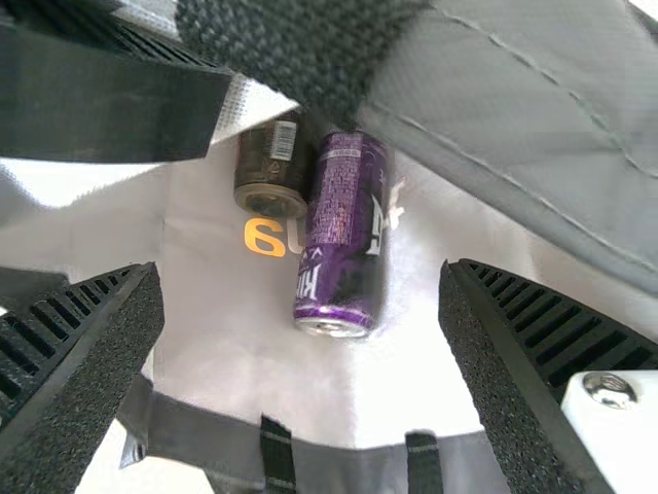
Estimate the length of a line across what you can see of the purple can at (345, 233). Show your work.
Physical size ≈ 6.0 cm
Endpoints: (305, 229), (386, 238)
Apparent size = √((386 - 305)² + (238 - 229)²) = 81 px
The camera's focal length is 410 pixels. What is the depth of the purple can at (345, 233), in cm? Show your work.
Depth = focal length × physical size / apparent size = 410 × 6.0 / 81 = 30.4 cm
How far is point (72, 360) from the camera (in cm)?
7.4
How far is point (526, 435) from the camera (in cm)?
6.5
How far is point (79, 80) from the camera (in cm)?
7.1
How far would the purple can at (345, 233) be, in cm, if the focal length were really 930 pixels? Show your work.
Depth = focal length × physical size / apparent size = 930 × 6.0 / 81 = 68.9 cm
